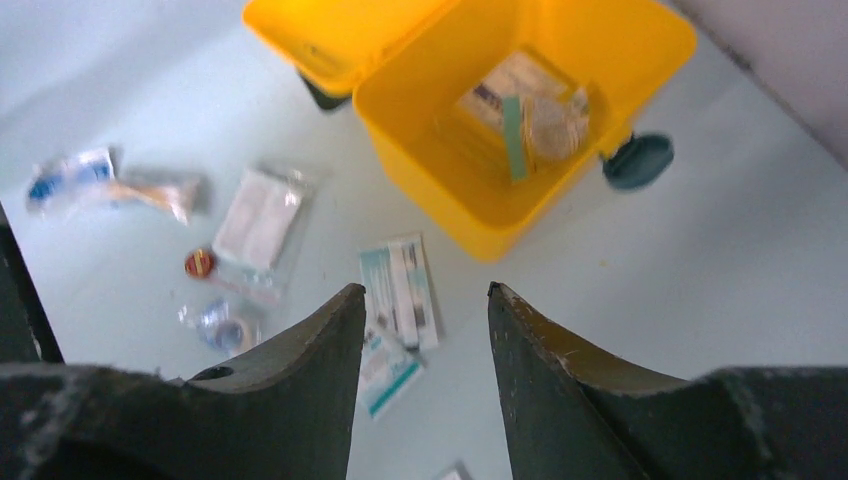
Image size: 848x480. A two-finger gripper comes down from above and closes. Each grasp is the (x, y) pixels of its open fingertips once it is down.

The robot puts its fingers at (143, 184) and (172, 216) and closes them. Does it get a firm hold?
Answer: No

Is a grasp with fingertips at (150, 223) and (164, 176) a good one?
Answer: Yes

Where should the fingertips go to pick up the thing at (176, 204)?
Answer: [[146, 215], [165, 180]]

